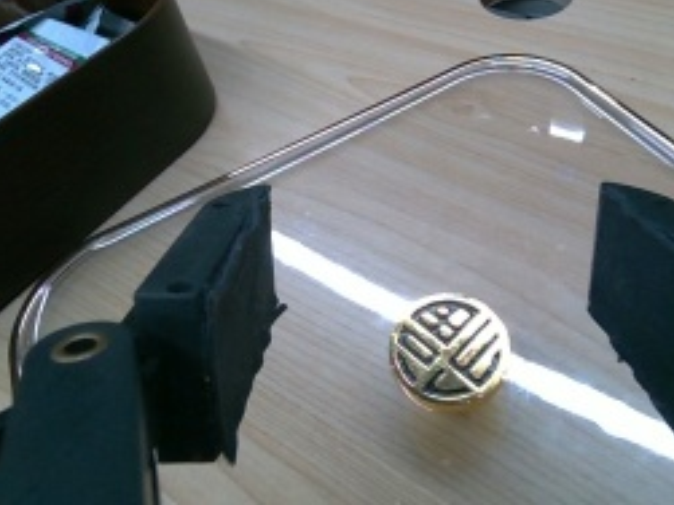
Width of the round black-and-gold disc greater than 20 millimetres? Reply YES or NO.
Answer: YES.
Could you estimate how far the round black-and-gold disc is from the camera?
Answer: 159 millimetres.
